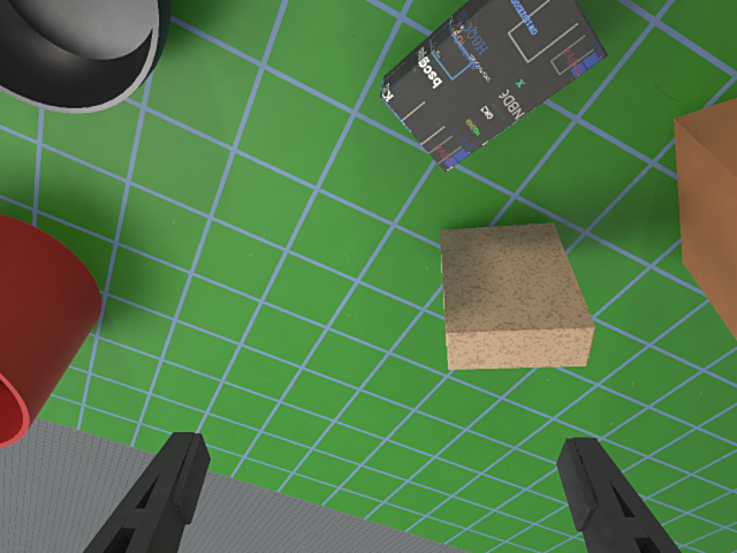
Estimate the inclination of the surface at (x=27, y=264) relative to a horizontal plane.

approx. 87°

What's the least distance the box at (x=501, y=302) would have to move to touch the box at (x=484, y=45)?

approx. 5 cm

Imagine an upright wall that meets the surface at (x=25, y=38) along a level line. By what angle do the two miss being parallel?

approx. 35°

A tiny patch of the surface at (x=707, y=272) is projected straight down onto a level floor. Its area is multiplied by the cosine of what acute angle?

approx. 90°

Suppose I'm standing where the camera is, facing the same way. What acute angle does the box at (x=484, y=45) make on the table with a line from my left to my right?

approx. 42°

